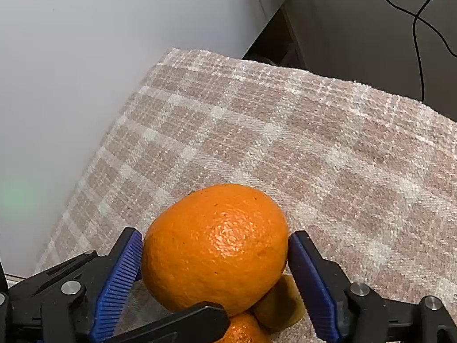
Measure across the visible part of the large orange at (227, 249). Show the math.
Real span ≈ 6.0 cm
Endpoints: (143, 242), (286, 254)
Apparent span = √((286 - 143)² + (254 - 242)²) = 144 px
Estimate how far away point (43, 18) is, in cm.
19.0
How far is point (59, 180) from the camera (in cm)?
26.6
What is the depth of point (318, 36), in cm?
47.6
